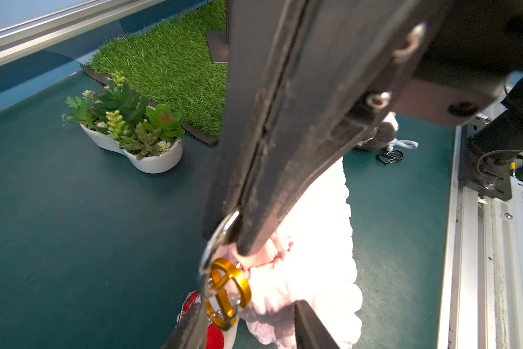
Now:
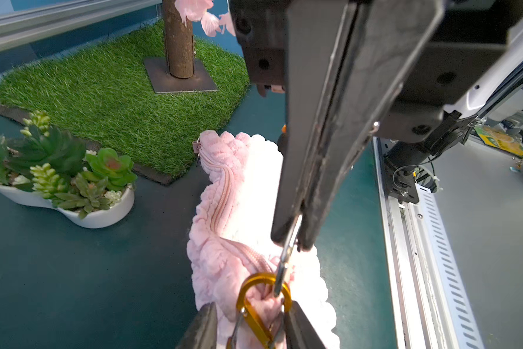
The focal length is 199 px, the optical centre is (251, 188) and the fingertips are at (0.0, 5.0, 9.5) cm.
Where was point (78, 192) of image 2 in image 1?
[137, 137]
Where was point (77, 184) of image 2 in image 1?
[137, 130]
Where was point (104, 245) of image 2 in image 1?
[154, 188]
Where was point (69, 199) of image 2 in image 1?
[131, 143]
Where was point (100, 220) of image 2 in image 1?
[152, 165]
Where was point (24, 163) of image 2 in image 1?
[104, 110]
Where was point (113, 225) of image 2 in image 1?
[163, 173]
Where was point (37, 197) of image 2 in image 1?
[111, 140]
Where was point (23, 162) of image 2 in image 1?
[103, 109]
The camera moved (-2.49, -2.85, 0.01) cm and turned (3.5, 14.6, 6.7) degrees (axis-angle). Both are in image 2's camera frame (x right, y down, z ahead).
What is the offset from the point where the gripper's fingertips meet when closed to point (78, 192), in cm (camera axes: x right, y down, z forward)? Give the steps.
Match in image 1: (137, 137)
Lens distortion: small, but non-square pixels can throw off triangulation
Depth ≈ 21.0 cm
Right of the camera ≈ -18.4 cm
Down from the camera ≈ 0.2 cm
From the fingertips = (right, down, depth) - fingertips = (-18.4, 0.2, 21.0) - (0.0, 5.0, 9.5) = (-18.4, -4.8, 11.5) cm
Would closing now pinch that exact spot? no
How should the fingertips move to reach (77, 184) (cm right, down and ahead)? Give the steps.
Match in image 1: (137, 130)
Lens distortion: small, but non-square pixels can throw off triangulation
Depth ≈ 20.2 cm
Right of the camera = (x - centre x) * depth / focal length = (77 - 251) * 20.2 / 199 = -17.7 cm
Down from the camera = (y - centre y) * depth / focal length = (184 - 188) * 20.2 / 199 = -0.4 cm
From the fingertips = (right, down, depth) - fingertips = (-17.7, -0.4, 20.2) - (0.0, 5.0, 9.5) = (-17.7, -5.4, 10.7) cm
Would closing now pinch that exact spot? no
